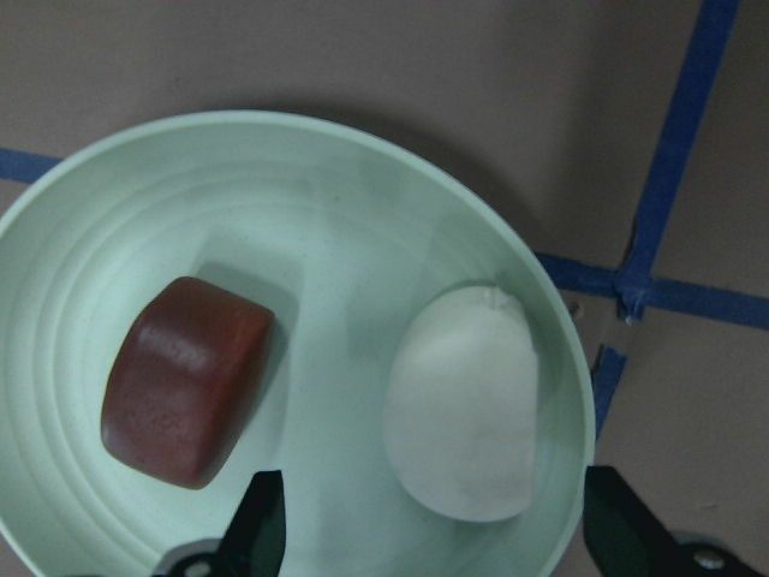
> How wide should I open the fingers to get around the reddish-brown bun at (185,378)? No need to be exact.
4 centimeters.
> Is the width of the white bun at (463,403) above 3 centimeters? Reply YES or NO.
YES.
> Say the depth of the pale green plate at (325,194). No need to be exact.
17 centimeters.
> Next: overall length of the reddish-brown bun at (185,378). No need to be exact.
6 centimeters.
